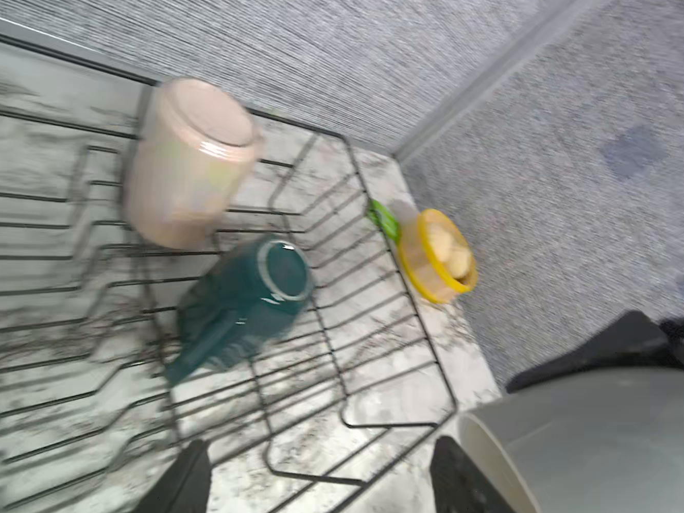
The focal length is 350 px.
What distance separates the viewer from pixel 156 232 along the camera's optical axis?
28.4cm

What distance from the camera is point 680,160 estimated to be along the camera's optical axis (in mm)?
563

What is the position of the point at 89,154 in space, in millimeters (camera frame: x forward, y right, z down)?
(319, -248, -94)

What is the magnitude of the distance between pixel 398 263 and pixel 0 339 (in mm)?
536

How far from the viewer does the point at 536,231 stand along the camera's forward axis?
2.239 ft

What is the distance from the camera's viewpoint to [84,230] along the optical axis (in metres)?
0.286

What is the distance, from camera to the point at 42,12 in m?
0.343

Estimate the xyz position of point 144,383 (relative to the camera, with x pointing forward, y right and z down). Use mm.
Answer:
(271, -163, 98)

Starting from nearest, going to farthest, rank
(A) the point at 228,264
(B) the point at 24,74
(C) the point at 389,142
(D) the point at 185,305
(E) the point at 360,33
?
1. (A) the point at 228,264
2. (D) the point at 185,305
3. (B) the point at 24,74
4. (E) the point at 360,33
5. (C) the point at 389,142

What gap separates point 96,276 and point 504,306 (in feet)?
2.276

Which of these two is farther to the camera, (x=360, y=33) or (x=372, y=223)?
(x=372, y=223)

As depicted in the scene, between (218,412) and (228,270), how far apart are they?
0.144m

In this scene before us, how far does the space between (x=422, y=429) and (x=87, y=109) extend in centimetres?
55.0

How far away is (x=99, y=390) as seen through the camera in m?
0.248

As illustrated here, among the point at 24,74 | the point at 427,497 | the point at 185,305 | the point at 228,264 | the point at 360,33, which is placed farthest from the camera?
the point at 360,33

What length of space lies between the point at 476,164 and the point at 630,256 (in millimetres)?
301

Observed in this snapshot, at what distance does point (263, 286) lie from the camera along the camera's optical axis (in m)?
0.230

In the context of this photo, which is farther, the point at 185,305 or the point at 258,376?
the point at 258,376

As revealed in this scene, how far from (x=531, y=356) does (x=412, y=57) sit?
56.3 cm

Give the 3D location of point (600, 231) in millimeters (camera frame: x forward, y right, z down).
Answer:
(622, 433, -40)

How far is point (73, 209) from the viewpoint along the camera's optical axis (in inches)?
11.28

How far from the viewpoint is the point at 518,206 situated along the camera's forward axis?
2.300 feet
